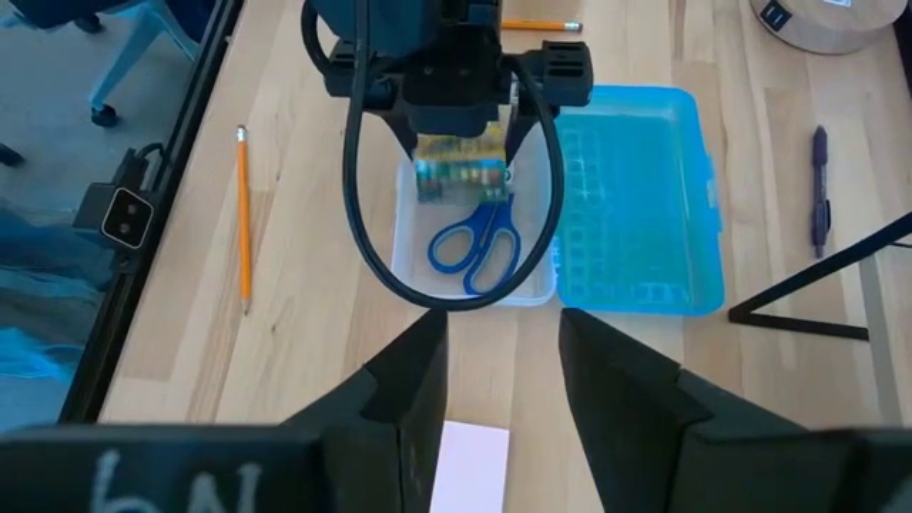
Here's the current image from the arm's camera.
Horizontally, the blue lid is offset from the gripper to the right.
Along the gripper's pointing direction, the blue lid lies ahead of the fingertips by 32 centimetres.
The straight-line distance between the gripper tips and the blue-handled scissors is 30 centimetres.
